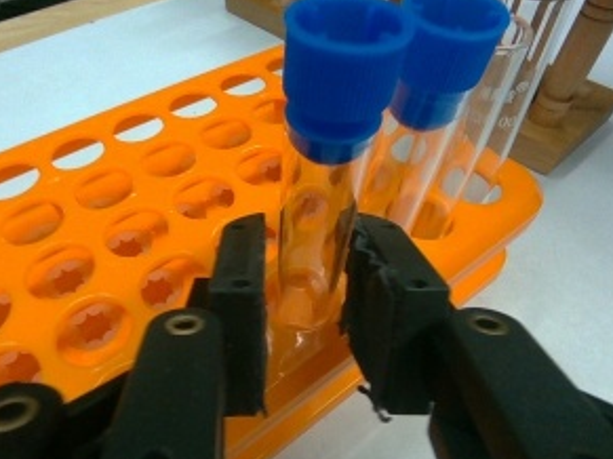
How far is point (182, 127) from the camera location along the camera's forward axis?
15.5cm

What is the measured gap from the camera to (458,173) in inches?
4.54

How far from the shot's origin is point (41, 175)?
5.39 inches

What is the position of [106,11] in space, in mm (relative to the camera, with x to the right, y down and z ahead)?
(-165, -179, 363)

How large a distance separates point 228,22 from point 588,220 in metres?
0.246

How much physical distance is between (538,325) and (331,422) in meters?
0.083

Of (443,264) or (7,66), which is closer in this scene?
(443,264)

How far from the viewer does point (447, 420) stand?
0.230ft

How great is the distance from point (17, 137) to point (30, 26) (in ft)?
0.593

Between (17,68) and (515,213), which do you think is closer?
(515,213)

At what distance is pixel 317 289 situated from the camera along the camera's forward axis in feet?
0.279

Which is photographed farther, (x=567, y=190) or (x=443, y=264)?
(x=567, y=190)

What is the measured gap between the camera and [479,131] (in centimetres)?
10.6

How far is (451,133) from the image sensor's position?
0.076 metres

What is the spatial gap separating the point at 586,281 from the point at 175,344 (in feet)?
0.563

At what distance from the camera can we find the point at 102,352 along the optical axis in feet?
0.331

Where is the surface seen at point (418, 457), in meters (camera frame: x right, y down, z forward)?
(0.032, 0.066, 0.134)

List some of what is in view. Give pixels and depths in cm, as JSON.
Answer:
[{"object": "blue-capped tube", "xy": [325, 184], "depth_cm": 6.3}]
